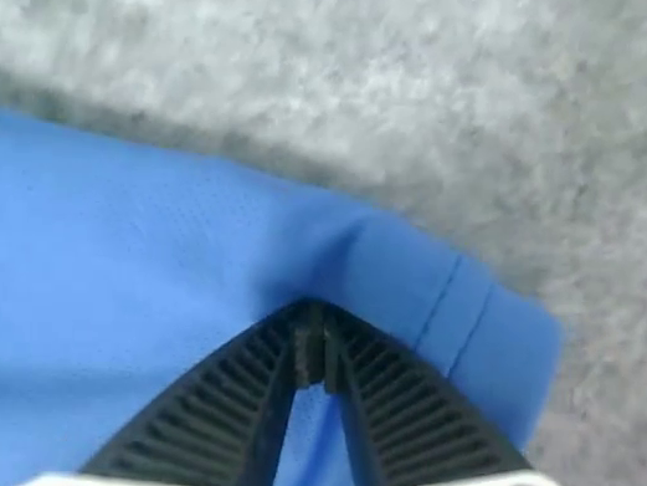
What's the distance to pixel (208, 466) from the camera position (cm)?

about 8.5 cm

How much distance separates the camera from pixel (237, 385) (cm)?

about 10.1 cm

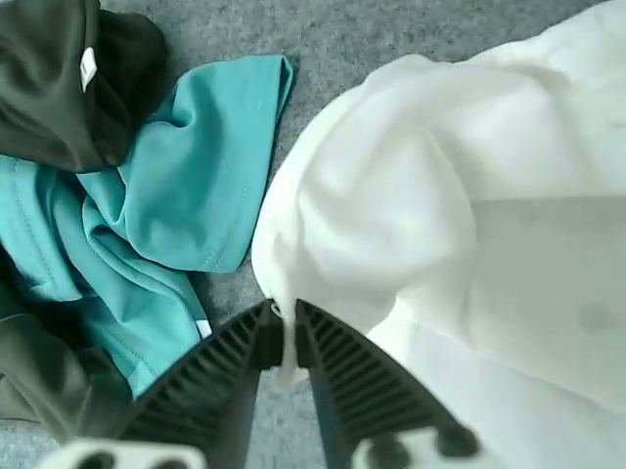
What's the distance to the dark shirt at (69, 78) from the camera position (cm)?

about 18.9 cm

How much distance separates the camera from the teal shirt at (186, 186) (cm)?

about 21.0 cm

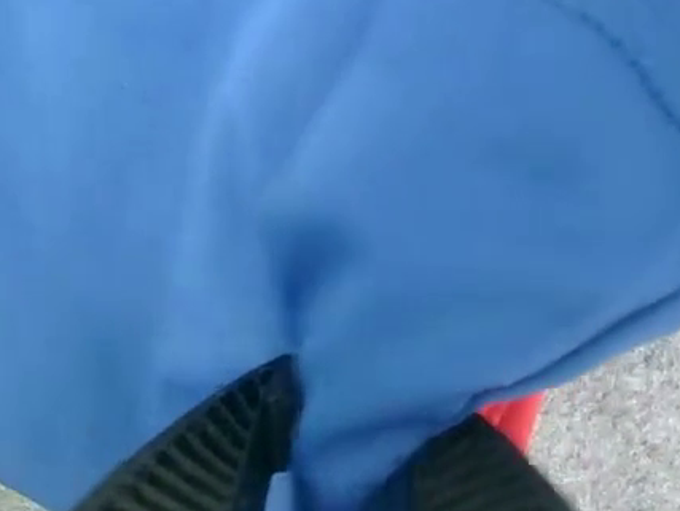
What's the distance to pixel (531, 494) from the camera position (cm)?

about 9.5 cm

How much distance separates the camera from pixel (254, 484) (cm)?

about 10.6 cm

